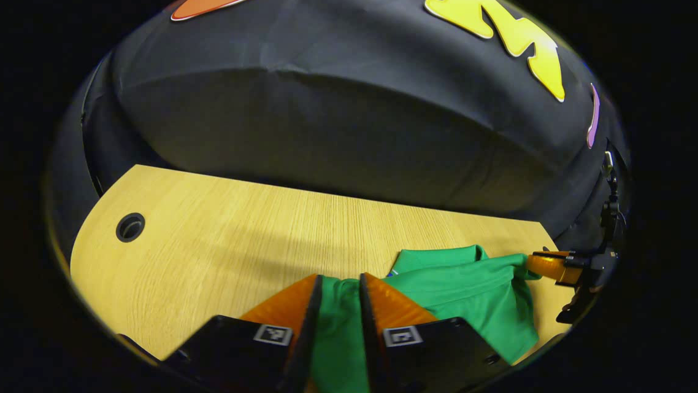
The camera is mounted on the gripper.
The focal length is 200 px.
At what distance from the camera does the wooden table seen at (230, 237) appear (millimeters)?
175 millimeters
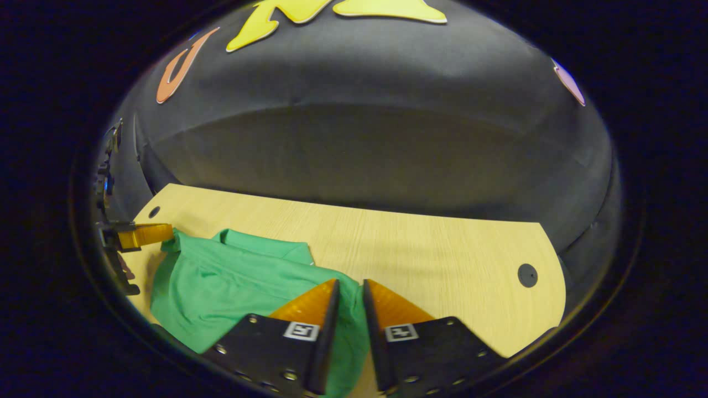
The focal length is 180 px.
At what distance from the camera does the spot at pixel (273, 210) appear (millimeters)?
276 millimeters
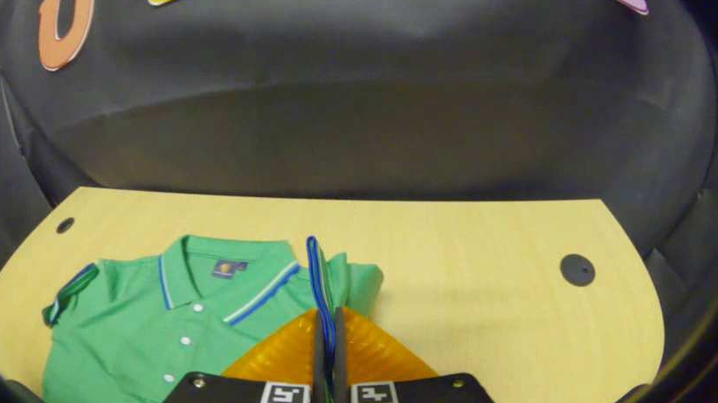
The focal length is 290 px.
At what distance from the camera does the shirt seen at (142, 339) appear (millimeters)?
185 millimeters
